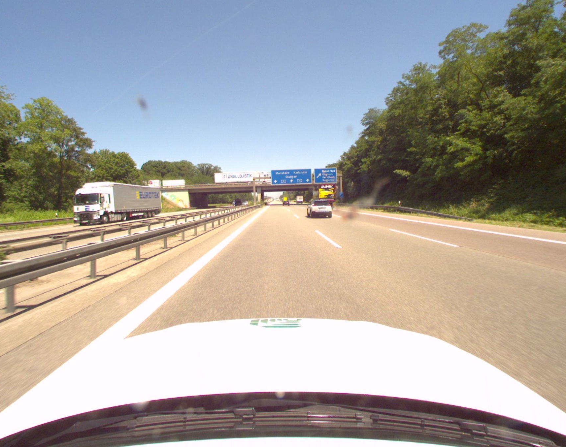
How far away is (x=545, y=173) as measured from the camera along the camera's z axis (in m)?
22.8

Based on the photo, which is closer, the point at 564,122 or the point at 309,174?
the point at 564,122

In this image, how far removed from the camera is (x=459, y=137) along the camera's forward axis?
94.4 ft

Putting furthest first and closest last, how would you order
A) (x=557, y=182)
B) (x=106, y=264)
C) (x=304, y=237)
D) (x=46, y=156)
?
(x=46, y=156)
(x=557, y=182)
(x=304, y=237)
(x=106, y=264)

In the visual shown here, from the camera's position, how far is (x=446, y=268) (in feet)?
23.6

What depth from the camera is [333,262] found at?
309 inches

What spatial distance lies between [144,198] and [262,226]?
25541mm

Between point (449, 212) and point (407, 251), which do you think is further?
point (449, 212)

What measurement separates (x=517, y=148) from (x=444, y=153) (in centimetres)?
803

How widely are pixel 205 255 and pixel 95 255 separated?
3.43 m

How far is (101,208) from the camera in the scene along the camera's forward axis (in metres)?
29.7

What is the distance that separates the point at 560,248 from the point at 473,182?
23.5m

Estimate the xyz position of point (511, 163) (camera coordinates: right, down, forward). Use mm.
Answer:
(18653, -4892, 26592)

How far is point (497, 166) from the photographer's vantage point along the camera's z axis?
93.3ft

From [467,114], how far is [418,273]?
27240mm

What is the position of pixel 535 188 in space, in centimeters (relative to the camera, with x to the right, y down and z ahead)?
(1769, -247, 2303)

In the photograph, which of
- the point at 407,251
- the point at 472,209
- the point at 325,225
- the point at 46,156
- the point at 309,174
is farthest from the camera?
the point at 309,174

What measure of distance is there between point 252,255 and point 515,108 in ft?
84.4

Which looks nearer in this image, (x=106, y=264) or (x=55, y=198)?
(x=106, y=264)

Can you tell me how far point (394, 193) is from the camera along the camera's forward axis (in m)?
50.0

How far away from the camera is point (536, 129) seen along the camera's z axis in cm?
2366

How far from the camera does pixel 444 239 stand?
11.9 m

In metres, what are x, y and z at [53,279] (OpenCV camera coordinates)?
(-4.72, 1.13, 6.51)
